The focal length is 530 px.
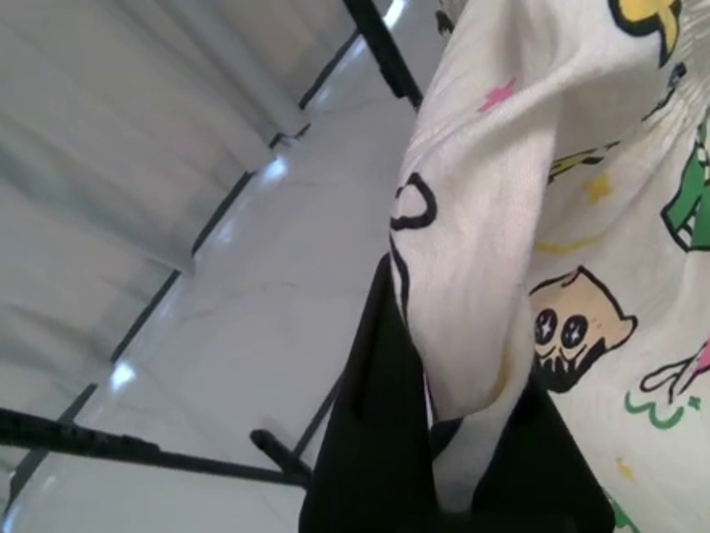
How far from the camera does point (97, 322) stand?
1505 millimetres

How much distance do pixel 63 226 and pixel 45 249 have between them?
0.070m

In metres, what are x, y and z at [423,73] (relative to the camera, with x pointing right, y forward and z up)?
(0.205, 1.544, 0.568)

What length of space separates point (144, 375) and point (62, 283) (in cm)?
33.5

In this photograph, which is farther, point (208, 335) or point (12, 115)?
point (208, 335)

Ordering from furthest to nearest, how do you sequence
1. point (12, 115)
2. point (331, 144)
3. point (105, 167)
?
point (331, 144), point (105, 167), point (12, 115)

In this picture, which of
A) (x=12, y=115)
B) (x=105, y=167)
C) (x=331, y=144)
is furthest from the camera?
(x=331, y=144)

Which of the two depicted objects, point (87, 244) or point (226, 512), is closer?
point (226, 512)

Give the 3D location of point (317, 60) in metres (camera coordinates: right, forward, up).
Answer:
(-0.116, 1.671, 0.650)

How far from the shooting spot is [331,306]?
1327 mm

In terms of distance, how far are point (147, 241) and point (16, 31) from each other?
0.574 metres

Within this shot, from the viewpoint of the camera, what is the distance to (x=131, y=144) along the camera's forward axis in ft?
4.522

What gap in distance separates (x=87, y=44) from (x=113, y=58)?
0.206ft

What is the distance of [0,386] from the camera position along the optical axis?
1.369 m

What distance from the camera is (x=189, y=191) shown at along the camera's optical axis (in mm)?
1553

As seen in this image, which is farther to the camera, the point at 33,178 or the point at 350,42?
the point at 350,42

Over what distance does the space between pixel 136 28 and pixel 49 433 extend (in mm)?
983

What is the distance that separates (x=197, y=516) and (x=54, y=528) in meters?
0.482

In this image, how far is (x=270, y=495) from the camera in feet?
3.846

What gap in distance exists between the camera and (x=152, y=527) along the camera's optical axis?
1.277m

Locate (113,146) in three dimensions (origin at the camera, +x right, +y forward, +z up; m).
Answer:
(-0.604, 1.347, 0.302)

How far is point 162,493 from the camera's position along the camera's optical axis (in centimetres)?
130.7

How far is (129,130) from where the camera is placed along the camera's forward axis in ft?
4.466
